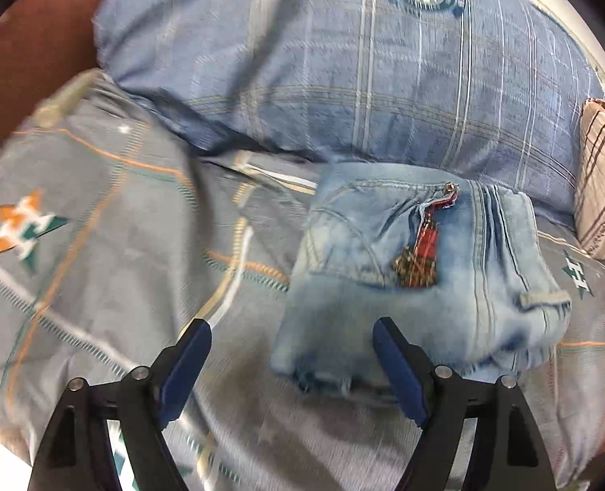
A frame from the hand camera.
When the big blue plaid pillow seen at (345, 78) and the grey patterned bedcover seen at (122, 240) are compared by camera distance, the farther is the big blue plaid pillow.
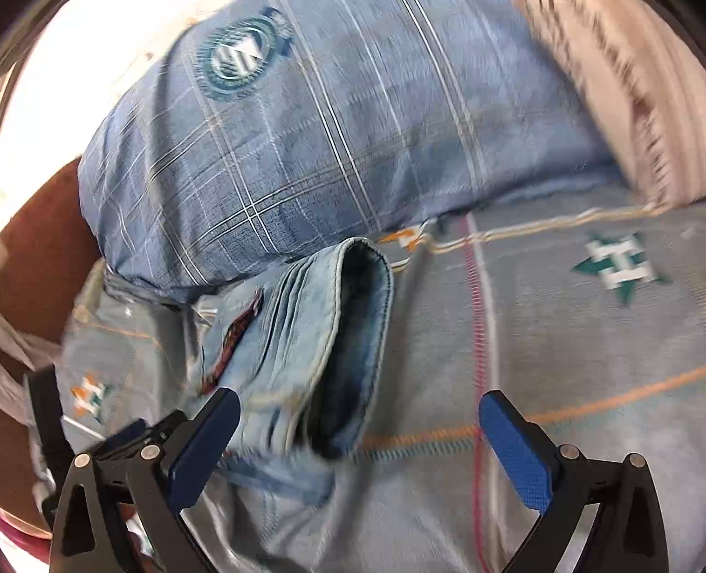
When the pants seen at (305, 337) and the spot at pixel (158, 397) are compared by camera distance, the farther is the spot at pixel (158, 397).
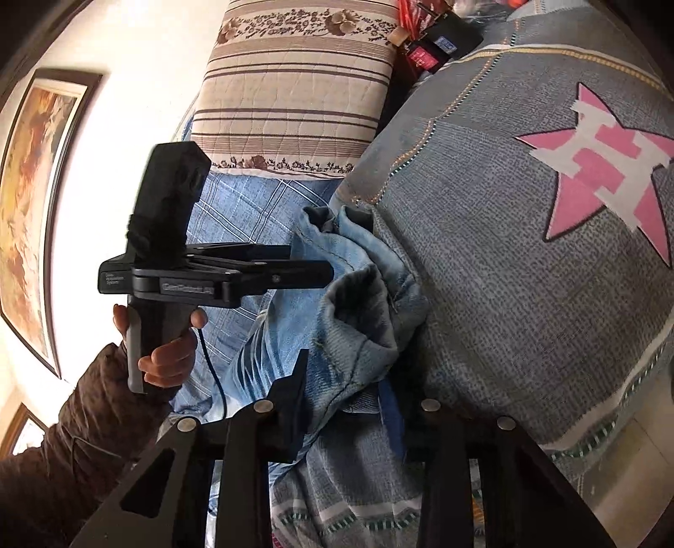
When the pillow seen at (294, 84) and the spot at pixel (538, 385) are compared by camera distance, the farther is the pillow seen at (294, 84).
